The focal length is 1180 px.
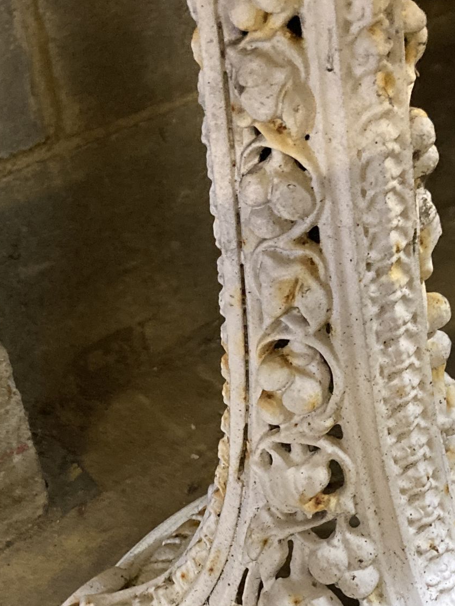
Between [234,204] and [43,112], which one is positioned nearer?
[234,204]

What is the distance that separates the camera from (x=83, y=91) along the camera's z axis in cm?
136

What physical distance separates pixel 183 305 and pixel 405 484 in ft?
2.61

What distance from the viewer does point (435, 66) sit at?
1.65 m

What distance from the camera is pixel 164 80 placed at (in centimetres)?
142

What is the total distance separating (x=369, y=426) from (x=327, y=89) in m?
0.22

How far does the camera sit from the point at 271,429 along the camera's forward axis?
30.3 inches

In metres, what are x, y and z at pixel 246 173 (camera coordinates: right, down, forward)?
(0.01, -0.07, 0.70)

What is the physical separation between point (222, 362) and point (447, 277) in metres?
0.93

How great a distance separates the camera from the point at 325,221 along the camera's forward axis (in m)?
0.69

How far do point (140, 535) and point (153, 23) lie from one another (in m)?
0.58

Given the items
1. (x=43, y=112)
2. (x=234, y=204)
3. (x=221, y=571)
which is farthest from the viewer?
(x=43, y=112)

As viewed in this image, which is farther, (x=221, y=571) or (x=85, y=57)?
(x=85, y=57)

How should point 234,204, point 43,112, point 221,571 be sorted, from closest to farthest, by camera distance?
point 234,204, point 221,571, point 43,112

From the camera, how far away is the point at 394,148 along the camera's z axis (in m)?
0.69

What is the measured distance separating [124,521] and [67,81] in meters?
0.49

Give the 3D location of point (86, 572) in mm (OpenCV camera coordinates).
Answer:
(-153, 290, 1241)

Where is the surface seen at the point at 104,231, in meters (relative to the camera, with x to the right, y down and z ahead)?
(-0.15, -0.08, 1.44)

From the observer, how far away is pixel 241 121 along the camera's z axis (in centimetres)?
69

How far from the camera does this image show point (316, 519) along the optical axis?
78 centimetres

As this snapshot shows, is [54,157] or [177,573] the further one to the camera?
[54,157]

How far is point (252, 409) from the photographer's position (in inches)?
30.8
